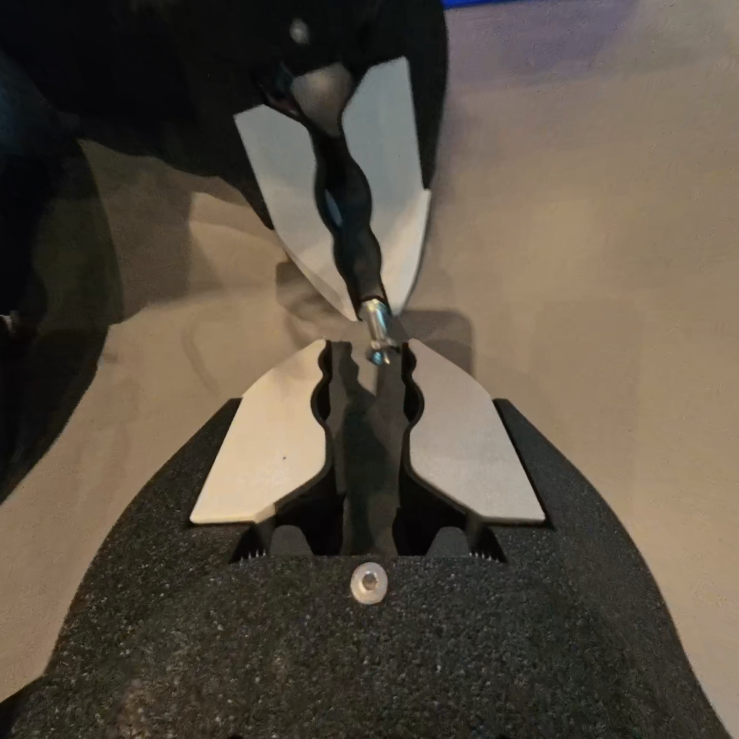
The bolt at pixel x=376, y=324 is at a depth of 5.7 in.
The nut at pixel x=380, y=348 is at a depth of 5.5 in.
The spot at x=604, y=364 is at a depth of 6.4 in.
The spot at x=591, y=476 is at a depth of 5.8 in.
The spot at x=73, y=309 is at a depth of 6.6 in.
The spot at x=572, y=253 is at a depth of 7.0 in.
